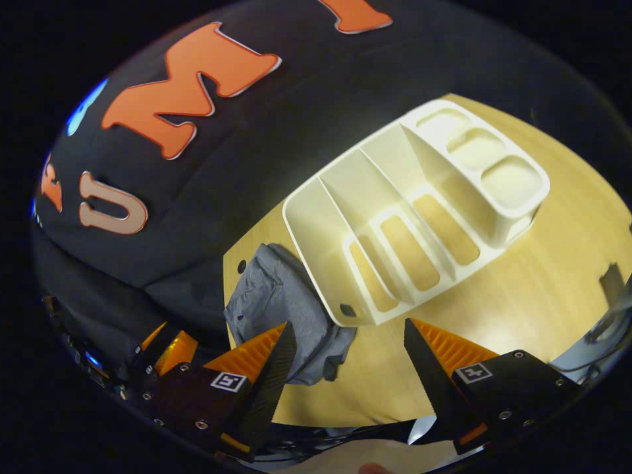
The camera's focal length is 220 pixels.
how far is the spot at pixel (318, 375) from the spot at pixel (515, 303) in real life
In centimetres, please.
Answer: Around 39cm.
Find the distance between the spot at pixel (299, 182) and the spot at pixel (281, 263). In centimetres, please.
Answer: 33cm or so.
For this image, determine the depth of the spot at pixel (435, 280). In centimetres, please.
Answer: I'd estimate 30cm.
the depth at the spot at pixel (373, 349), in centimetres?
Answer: The depth is 31cm.
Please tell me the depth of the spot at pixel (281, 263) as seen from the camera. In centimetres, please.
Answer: Close to 49cm.
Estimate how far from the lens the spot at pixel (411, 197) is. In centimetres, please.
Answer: Close to 38cm.
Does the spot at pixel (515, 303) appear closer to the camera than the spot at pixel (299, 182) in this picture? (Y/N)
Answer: Y.
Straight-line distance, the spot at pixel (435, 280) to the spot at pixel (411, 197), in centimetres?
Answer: About 19cm.
